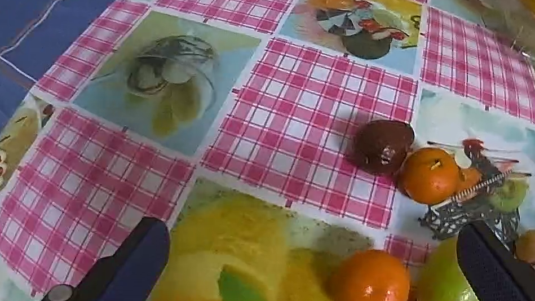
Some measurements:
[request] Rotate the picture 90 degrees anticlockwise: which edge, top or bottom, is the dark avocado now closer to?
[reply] Top.
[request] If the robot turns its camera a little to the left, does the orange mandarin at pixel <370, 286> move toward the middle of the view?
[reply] No.
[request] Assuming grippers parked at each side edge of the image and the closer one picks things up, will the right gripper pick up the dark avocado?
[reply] Yes.
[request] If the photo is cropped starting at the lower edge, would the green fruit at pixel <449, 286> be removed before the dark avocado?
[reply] Yes.
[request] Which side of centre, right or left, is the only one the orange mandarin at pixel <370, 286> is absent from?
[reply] Left.
